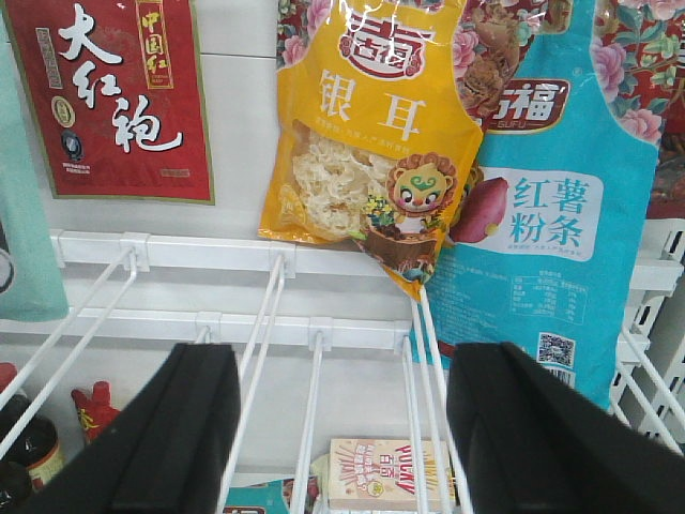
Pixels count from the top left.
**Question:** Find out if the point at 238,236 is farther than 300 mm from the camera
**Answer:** Yes

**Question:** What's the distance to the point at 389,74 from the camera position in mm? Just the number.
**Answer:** 383

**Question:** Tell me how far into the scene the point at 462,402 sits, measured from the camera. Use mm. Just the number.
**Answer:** 100

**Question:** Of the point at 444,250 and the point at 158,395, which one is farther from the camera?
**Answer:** point at 444,250

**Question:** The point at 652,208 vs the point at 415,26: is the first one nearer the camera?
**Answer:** No

